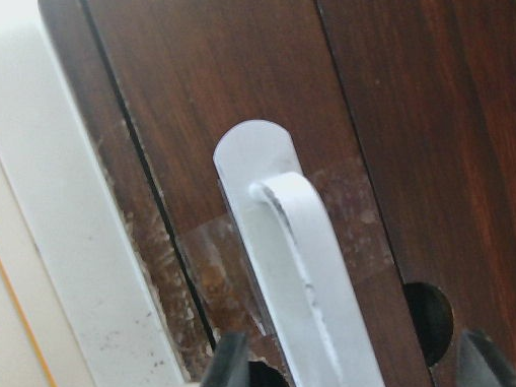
The lateral and vertical move bringing the gripper in line with the drawer at [423, 137] is 0.031 meters to the right and 0.066 meters up.
The gripper's remaining advance to be level with the drawer at [423, 137] is 0.055 meters.
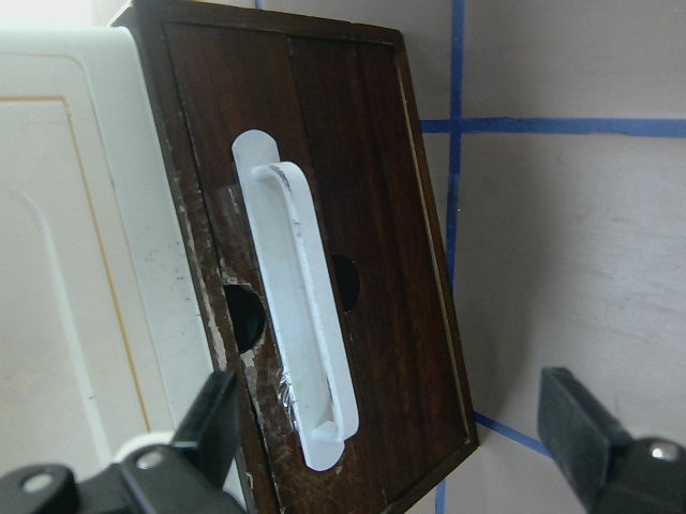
The gripper's remaining advance to be level with the handle is 0.123 meters.
